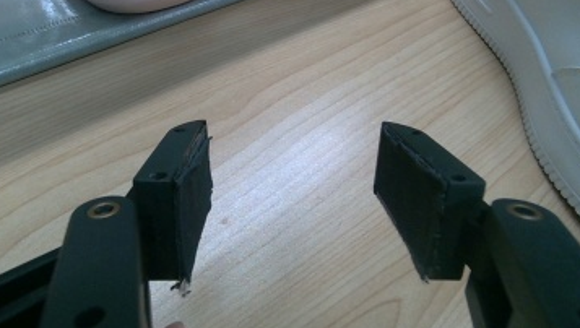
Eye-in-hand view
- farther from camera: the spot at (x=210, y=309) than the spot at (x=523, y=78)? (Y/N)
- N
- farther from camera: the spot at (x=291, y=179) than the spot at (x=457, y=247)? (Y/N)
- Y
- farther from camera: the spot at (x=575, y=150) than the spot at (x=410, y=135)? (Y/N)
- Y
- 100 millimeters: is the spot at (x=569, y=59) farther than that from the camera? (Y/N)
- Y
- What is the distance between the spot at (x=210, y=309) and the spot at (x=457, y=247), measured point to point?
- 101 millimeters
